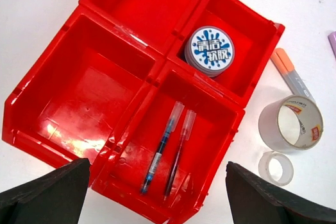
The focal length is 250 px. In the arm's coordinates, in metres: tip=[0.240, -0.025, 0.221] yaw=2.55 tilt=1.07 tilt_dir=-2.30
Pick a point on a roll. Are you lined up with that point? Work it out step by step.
Roll: pixel (209, 50)
Going straight down, the gripper lands at: (126, 174)
Error right in the image: about 0.095 m
Error up in the image: about 0.156 m
Image right, in the arm's axes = (cos(yaw), sin(yaw)) = (cos(2.55), sin(2.55)) = (-0.830, 0.558)
Image up, in the arm's axes = (-sin(yaw), cos(yaw)) = (-0.558, -0.830)
Move = error right * image right + error up * image up = 0.095 * (-0.830, 0.558) + 0.156 * (-0.558, -0.830) = (-0.166, -0.076) m
New position = tip + move = (0.240, -0.025) + (-0.166, -0.076) = (0.074, -0.101) m
Length of the move = sqrt((-0.166)^2 + (-0.076)^2) = 0.183 m
Lined up (within 0.02 m)? 0.183 >= 0.02, so no
